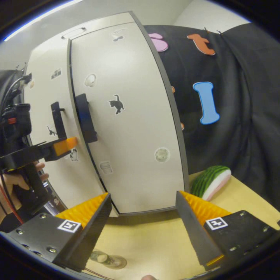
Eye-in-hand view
A straight line from the spot at 240,167 to the pale cabinet at 129,116 would be 37.6 inches long.
For the pale cabinet at 129,116 versus the spot at 187,90, closer to the camera is the pale cabinet at 129,116.
As the crow flies, the spot at 194,108 to the spot at 161,116 is 19.4 inches.
The camera depth at the spot at 240,167 is 28.1 inches.
